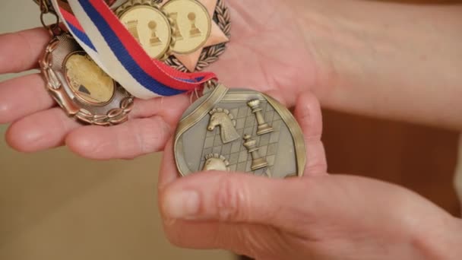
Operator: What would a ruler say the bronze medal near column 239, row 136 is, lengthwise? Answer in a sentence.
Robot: The true length of the bronze medal near column 239, row 136, not its pixel size, is 2.2 in.
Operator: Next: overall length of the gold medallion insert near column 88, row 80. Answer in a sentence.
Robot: The longest side of the gold medallion insert near column 88, row 80 is approximately 1.1 in.
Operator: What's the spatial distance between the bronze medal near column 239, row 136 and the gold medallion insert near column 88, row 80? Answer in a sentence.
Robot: Between the bronze medal near column 239, row 136 and the gold medallion insert near column 88, row 80, the distance is 2.9 in.
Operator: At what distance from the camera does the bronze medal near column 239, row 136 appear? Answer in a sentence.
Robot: The camera is separated from the bronze medal near column 239, row 136 by 13.5 in.
